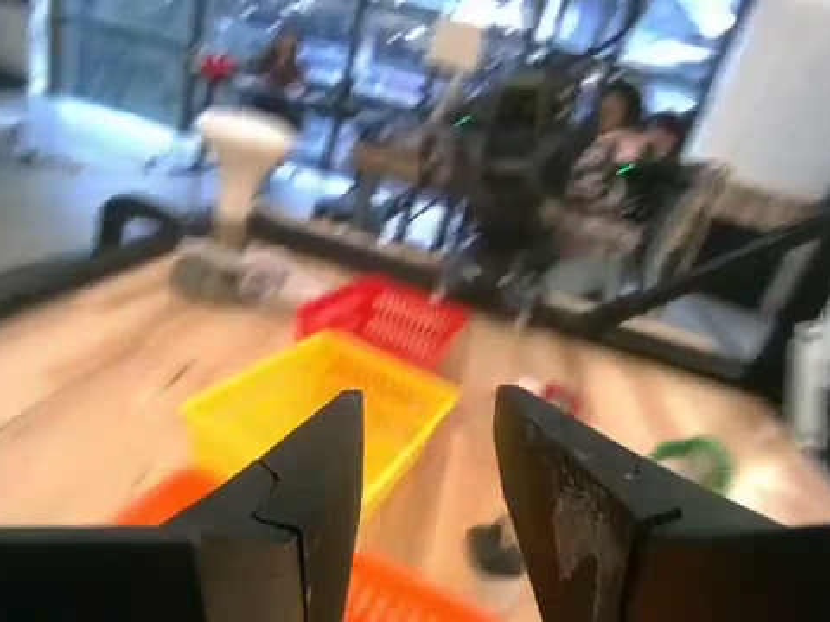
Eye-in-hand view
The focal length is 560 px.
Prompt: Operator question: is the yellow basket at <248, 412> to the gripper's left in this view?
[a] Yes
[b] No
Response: [a]

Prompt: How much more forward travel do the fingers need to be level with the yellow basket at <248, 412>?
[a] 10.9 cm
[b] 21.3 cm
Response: [b]

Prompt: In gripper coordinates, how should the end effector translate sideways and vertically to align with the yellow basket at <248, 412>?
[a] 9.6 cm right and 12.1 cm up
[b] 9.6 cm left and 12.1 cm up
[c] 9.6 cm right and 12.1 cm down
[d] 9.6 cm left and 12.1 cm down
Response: [d]

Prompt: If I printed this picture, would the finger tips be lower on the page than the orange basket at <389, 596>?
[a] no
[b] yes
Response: [a]

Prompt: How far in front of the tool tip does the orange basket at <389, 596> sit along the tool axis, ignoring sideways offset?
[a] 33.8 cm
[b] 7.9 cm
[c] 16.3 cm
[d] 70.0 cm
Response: [b]

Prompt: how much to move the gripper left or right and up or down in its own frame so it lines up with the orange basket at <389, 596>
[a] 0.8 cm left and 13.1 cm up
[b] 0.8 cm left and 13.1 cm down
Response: [b]

